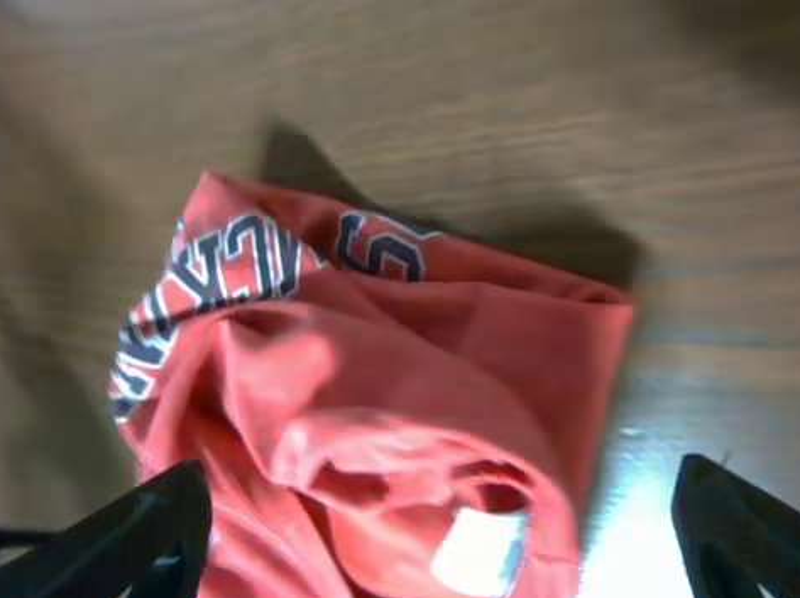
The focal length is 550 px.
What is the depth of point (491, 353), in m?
0.218
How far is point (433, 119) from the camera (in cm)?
24.3
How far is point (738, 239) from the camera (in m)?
0.201
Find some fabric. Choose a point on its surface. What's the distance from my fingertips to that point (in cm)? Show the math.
Where the fingertips would meet: pixel (436, 503), depth ≈ 9.5 cm
Fabric: pixel (362, 360), depth ≈ 19.2 cm
Forward = object depth - fingertip depth = 19.2 - 9.5 = 9.7 cm
Right of the fingertips ≈ -2.6 cm
Down from the fingertips ≈ -1.4 cm
Straight-line distance = sqrt(forward^2 + right^2 + down^2) = sqrt(9.7^2 + (-2.6)^2 + (-1.4)^2) = 10.1 cm
